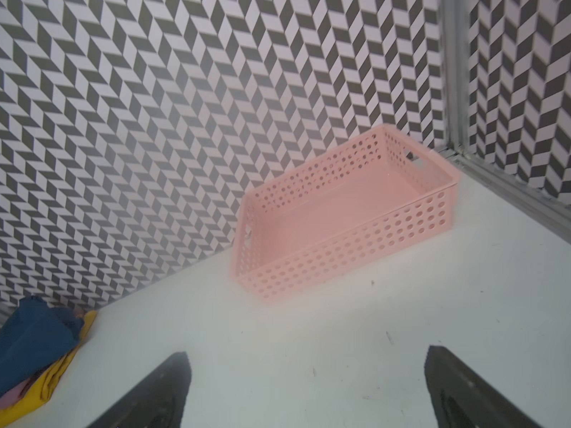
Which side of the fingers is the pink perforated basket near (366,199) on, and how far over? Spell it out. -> right: fifteen centimetres
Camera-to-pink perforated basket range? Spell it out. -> forty-five centimetres
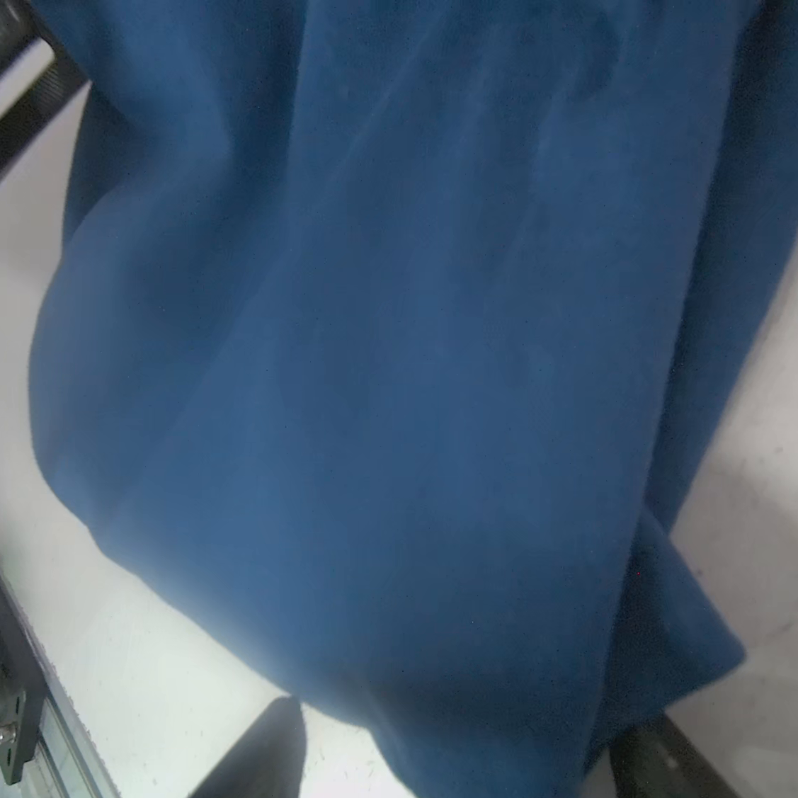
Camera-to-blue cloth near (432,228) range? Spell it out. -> nine centimetres
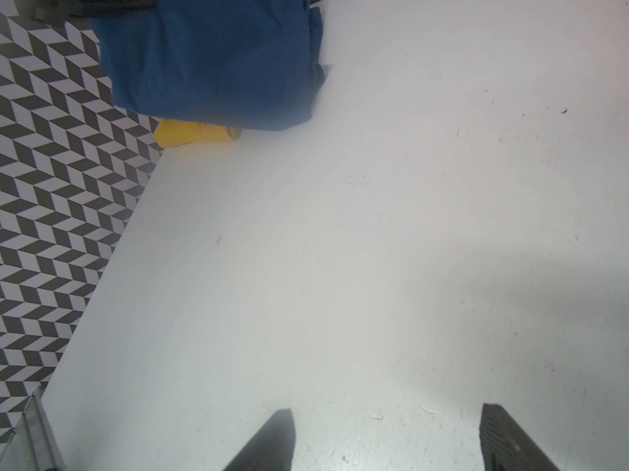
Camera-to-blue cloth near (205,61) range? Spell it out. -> twenty-eight centimetres
